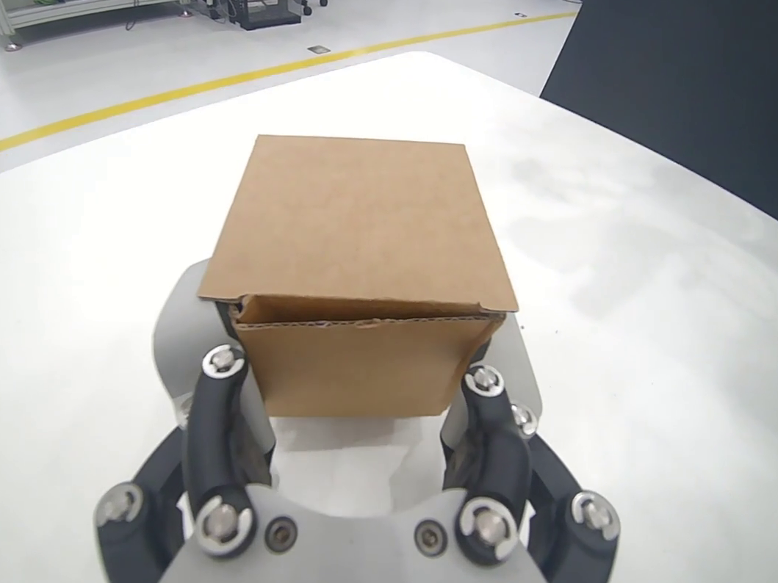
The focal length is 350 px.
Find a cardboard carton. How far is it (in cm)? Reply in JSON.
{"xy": [355, 230], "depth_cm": 11.1}
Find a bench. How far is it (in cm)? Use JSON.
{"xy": [42, 338], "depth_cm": 17.7}
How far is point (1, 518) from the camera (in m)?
0.126
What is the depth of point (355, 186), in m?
0.124
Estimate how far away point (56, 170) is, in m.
0.257
